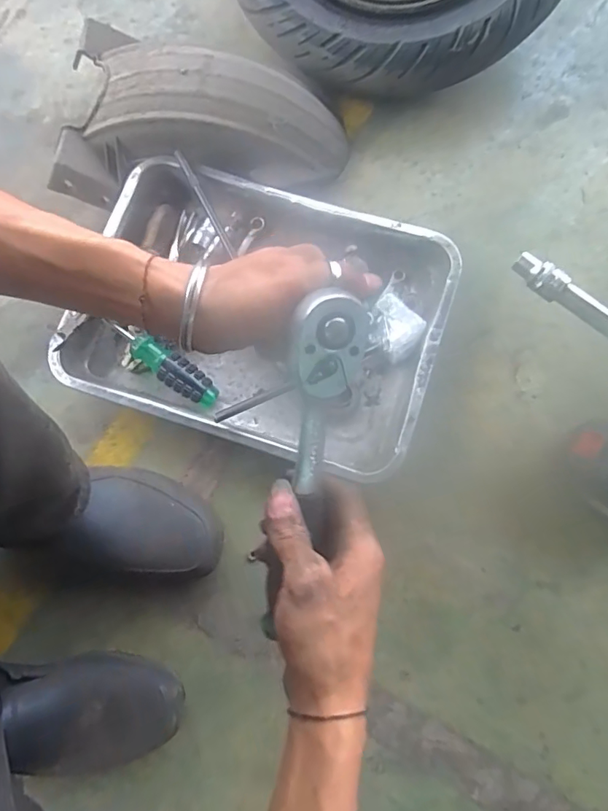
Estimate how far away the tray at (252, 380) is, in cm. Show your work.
Edges: (64, 312), (419, 418)
Physical size ≈ 41.4 cm
Size in pixels = √((419 - 64)² + (418 - 312)²) = 370 px
Focal length ≈ 510 px
Distance = focal length · physical size / size in pixels = 510 · 41.4 / 370 = 57.1 cm
